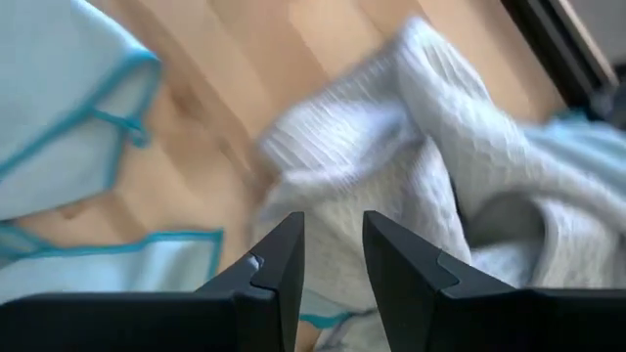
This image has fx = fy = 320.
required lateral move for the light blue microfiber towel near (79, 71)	left
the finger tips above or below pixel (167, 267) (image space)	above
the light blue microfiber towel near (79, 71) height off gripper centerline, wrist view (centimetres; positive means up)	4.6
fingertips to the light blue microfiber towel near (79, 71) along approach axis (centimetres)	12.8
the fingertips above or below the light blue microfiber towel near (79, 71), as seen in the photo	below
